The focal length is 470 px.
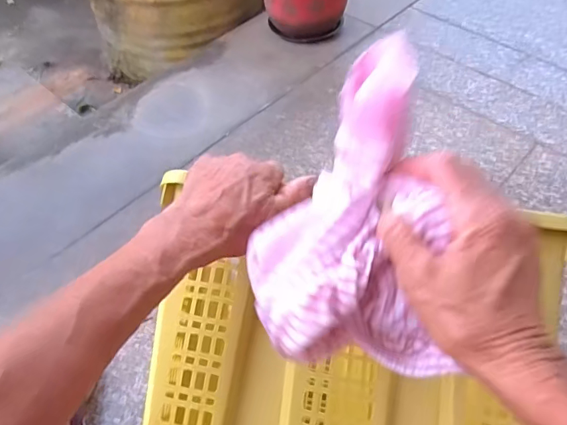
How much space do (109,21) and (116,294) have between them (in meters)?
1.415

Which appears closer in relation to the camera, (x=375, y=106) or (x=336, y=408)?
(x=375, y=106)

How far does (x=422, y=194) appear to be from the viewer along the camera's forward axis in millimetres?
277

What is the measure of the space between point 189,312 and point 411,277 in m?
0.200

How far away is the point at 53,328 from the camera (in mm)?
245

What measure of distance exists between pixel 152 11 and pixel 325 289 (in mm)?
1321

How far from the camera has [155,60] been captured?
1.464 m

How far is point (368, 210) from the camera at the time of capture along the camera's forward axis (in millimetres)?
292

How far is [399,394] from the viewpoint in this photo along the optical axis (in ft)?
1.212

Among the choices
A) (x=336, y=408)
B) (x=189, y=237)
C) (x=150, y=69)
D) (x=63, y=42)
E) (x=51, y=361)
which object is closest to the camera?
(x=51, y=361)

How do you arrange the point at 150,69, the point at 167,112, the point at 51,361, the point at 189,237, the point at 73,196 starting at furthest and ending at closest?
the point at 150,69, the point at 167,112, the point at 73,196, the point at 189,237, the point at 51,361

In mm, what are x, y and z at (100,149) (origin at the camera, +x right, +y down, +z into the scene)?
(-454, -154, 1154)

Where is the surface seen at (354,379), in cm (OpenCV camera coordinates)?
(5.4, 12.9, 36.6)

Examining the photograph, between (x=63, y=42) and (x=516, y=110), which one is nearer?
(x=516, y=110)

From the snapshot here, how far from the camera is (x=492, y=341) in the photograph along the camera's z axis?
0.239 m

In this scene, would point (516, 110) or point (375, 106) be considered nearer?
point (375, 106)

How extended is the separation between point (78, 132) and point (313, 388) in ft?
3.428

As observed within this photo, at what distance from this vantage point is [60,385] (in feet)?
0.775

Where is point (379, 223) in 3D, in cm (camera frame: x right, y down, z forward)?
(5.7, 0.7, 28.5)

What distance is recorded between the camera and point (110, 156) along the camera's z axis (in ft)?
3.733

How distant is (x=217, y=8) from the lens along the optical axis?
1.435 metres

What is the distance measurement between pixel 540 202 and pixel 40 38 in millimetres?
1699

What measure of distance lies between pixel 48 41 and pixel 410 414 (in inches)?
72.08
